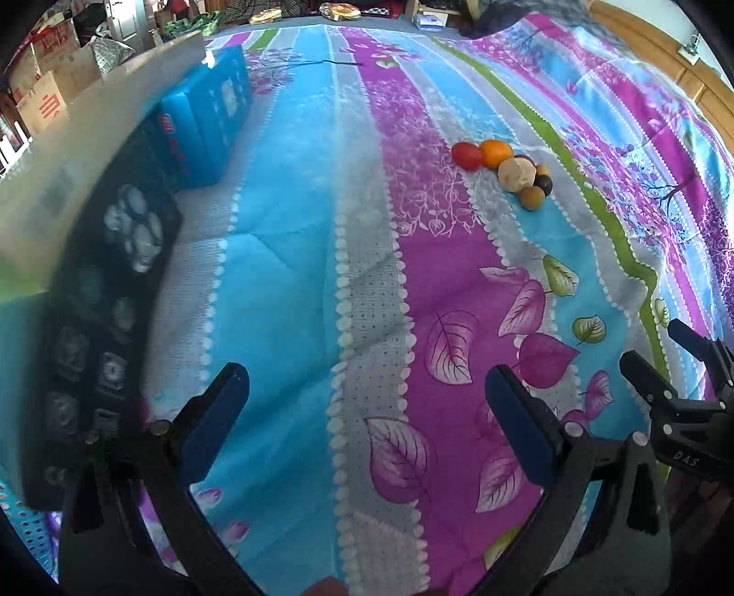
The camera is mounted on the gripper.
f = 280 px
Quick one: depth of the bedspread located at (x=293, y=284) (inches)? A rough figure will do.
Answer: Maybe 6 inches.
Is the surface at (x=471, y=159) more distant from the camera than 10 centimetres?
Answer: yes
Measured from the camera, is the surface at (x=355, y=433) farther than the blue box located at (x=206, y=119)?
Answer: no
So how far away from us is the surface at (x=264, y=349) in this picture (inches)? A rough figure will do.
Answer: About 5 inches from the camera.
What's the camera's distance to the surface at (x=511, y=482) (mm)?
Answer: Around 111 millimetres.
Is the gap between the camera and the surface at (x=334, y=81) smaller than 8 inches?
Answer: no
